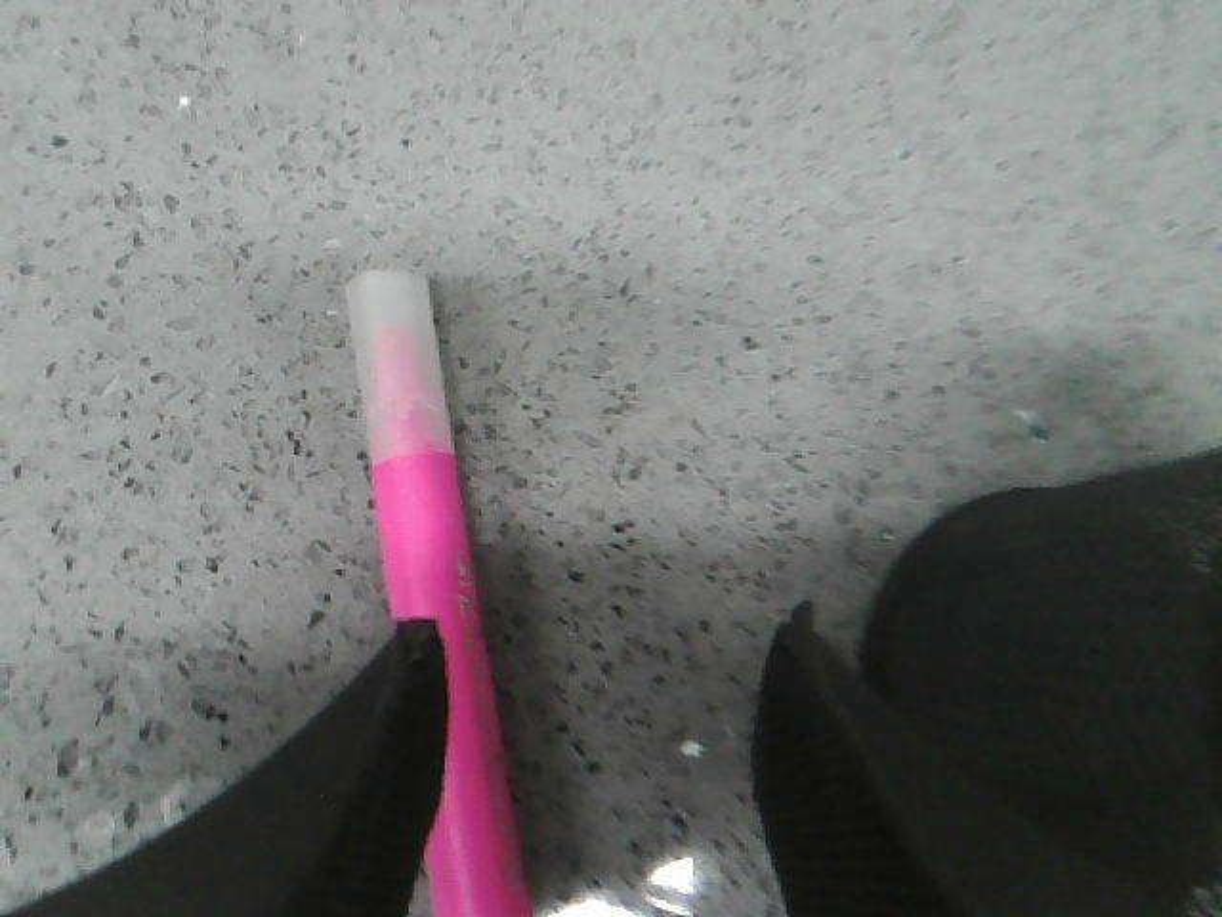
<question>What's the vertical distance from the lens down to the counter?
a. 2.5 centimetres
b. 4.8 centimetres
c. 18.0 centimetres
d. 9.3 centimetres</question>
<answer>c.</answer>
